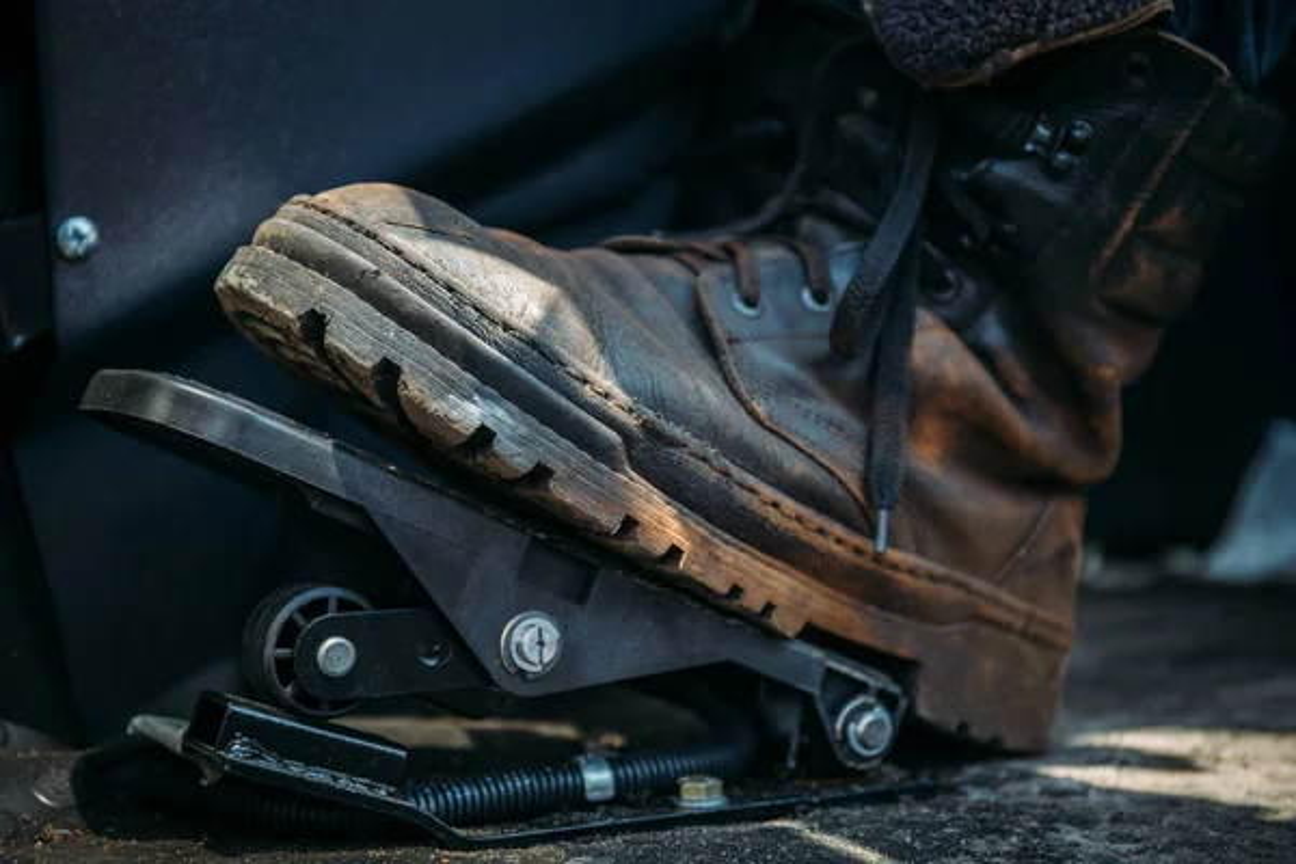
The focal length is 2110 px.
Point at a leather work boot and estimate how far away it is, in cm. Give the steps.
Position in the image: (821, 359)
Edge pixels: (277, 359), (1193, 290)
Span in the image = sqrt((1193 - 277)^2 + (359 - 290)^2) = 919 px
Actual span ≈ 31.9 cm
Distance from the camera = focal length * actual span / span in the image = 2110 * 31.9 / 919 = 73.2 cm
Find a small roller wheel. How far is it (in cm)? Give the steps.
Position in the image: (284, 644)
Edge pixels: (281, 705), (305, 586)
Span in the image = sqrt((305 - 281)^2 + (705 - 586)^2) = 121 px
Actual span ≈ 3.7 cm
Distance from the camera = focal length * actual span / span in the image = 2110 * 3.7 / 121 = 64.5 cm
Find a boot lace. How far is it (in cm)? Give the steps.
Position in the image: (867, 286)
Edge pixels: (819, 65), (884, 549)
Span in the image = sqrt((884 - 819)^2 + (549 - 65)^2) = 488 px
Actual span ≈ 17.1 cm
Distance from the camera = focal length * actual span / span in the image = 2110 * 17.1 / 488 = 73.9 cm
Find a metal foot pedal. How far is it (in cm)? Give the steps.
Position in the image: (465, 618)
Edge pixels: (83, 405), (886, 748)
Span in the image = sqrt((886 - 83)^2 + (748 - 405)^2) = 873 px
Actual span ≈ 27.2 cm
Distance from the camera = focal length * actual span / span in the image = 2110 * 27.2 / 873 = 65.7 cm
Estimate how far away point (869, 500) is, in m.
0.728
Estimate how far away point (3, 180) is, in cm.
70.5
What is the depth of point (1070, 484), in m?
0.800
